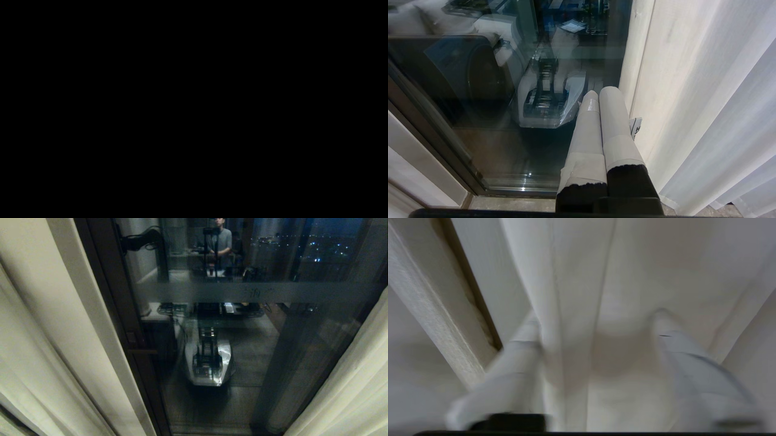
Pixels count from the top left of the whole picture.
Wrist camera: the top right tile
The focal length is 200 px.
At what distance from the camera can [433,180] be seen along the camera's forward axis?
88.8 centimetres

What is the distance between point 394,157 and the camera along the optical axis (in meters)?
0.74

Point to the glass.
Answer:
(479, 90)

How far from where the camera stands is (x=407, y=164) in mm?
784

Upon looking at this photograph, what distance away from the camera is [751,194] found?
3.141ft

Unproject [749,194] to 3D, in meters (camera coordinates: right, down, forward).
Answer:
(0.834, 0.422, 0.960)

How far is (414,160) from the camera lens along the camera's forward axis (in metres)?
0.82

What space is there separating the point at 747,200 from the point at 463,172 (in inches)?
56.07

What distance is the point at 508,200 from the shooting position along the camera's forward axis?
1034mm

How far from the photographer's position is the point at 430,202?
100.2 cm

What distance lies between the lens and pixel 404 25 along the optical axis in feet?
1.60

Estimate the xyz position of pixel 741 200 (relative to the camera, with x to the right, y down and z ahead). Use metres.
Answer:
(0.804, 0.462, 0.973)
